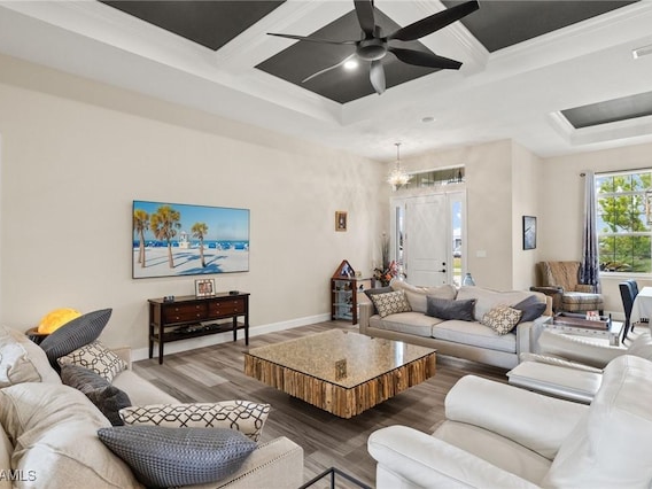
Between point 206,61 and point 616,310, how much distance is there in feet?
26.0

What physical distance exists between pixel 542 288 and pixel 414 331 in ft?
11.2

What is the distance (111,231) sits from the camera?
14.0 feet

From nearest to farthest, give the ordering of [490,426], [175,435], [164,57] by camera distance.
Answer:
1. [175,435]
2. [490,426]
3. [164,57]

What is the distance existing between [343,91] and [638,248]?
603 centimetres

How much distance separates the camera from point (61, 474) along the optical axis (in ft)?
3.02

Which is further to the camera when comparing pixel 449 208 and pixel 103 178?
pixel 449 208

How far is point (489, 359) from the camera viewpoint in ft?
12.7

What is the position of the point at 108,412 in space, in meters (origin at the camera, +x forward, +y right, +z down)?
(1.53, -0.89, 0.69)

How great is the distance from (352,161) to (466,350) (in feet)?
14.4

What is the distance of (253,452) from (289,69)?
164 inches

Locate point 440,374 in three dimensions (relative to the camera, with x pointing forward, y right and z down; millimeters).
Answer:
(3953, 1200, 1368)

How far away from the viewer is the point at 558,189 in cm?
746

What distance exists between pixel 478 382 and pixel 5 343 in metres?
2.49

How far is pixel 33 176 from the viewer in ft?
12.3

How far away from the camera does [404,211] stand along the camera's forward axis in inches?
305

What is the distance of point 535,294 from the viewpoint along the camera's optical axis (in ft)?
13.2

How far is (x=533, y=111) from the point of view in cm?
498

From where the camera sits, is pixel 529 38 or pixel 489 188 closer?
pixel 529 38

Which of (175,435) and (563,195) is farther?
(563,195)

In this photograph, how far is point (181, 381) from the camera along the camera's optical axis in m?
3.78

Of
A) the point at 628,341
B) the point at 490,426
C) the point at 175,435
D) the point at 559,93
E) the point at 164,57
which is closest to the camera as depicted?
the point at 175,435

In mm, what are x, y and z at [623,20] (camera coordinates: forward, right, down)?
(3289, 2597, -1956)
